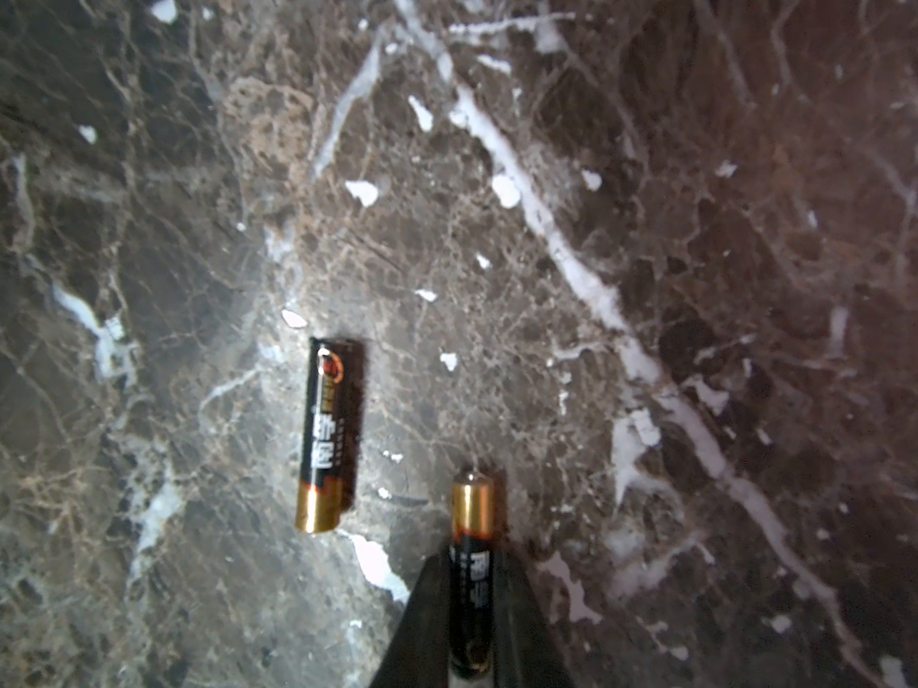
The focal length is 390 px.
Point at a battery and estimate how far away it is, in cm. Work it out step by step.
Position in the image: (329, 385)
Edge pixels: (317, 532), (333, 340)
Span in the image = sqrt((333 - 317)^2 + (532 - 340)^2) = 193 px
True span: about 4.3 cm
Distance = focal length * true span / span in the image = 390 * 4.3 / 193 = 8.7 cm
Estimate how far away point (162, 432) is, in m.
0.103
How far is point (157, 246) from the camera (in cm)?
10.2
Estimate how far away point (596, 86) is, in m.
0.093
